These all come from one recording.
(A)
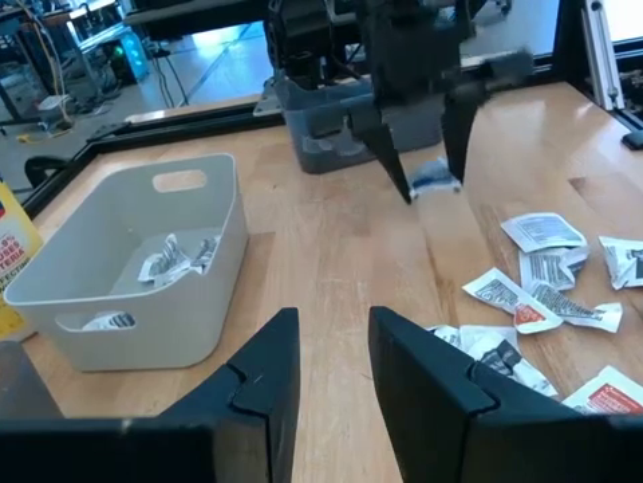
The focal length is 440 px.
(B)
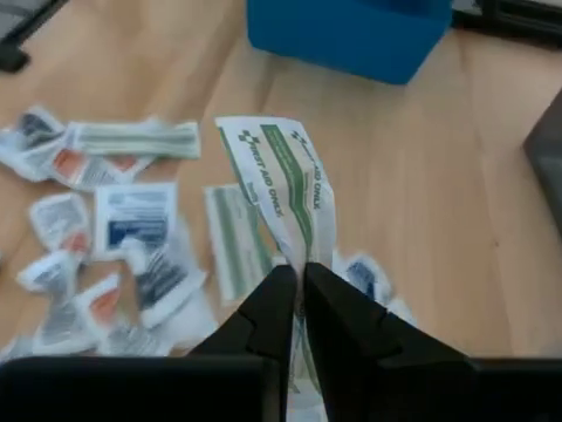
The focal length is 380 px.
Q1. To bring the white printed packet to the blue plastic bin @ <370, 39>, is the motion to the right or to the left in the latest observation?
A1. Right

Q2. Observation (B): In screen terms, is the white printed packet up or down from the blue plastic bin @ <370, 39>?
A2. Down

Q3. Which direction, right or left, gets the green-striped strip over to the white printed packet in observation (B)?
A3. Left

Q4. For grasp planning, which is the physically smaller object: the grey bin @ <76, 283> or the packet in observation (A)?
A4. The packet

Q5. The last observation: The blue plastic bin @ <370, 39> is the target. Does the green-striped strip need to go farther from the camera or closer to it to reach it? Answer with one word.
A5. Farther

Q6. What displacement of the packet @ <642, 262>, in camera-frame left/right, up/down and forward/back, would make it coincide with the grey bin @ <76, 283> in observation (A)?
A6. Left 42.5cm, then down 2.0cm, then forward 6.5cm

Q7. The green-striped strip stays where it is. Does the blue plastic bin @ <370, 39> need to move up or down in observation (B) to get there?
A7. Down

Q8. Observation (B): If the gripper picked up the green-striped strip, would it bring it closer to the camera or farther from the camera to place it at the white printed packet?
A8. Farther

